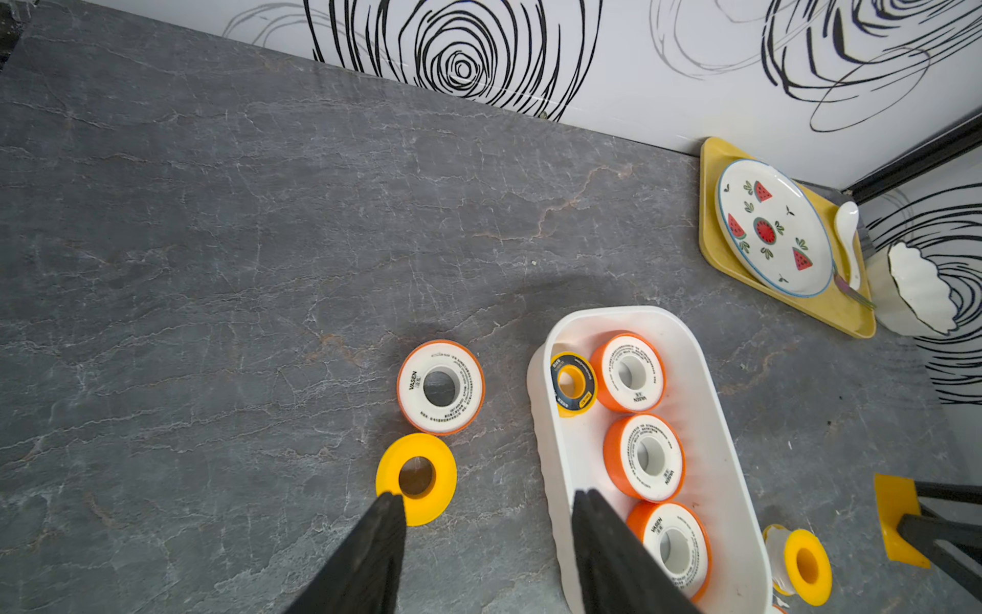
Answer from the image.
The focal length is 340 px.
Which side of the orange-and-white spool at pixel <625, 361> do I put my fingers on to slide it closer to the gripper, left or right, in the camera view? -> Right
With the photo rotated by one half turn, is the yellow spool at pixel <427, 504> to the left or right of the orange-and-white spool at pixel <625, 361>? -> Right
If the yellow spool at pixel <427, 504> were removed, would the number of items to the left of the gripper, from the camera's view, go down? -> Yes
